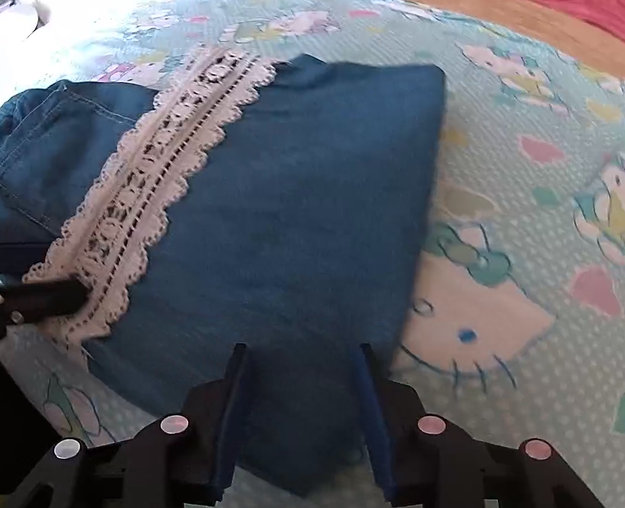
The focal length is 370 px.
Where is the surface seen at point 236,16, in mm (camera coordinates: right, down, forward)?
(-94, -302, 383)

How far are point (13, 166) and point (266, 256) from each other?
0.676 feet

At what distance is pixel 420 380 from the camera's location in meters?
0.12

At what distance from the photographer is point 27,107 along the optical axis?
213mm

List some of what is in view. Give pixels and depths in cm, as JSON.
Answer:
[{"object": "light blue sheet", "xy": [574, 161], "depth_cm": 20.1}, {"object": "bed", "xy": [516, 367], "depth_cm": 11.8}]

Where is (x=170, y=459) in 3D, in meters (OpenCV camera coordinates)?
(-0.030, 0.043, 0.063)

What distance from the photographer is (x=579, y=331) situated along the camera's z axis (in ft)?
0.41

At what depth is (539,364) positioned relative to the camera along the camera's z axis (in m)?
0.12

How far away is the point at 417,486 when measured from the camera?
0.199 feet

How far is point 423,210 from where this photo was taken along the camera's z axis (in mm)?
153

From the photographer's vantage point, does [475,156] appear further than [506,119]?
No

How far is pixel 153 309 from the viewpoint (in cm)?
14.0

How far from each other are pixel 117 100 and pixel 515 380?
309 mm

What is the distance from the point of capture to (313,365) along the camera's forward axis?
12.2 cm

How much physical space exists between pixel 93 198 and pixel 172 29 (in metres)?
0.34

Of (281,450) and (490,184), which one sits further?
(490,184)

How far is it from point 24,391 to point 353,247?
199 millimetres

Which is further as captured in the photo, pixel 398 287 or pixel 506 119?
pixel 506 119
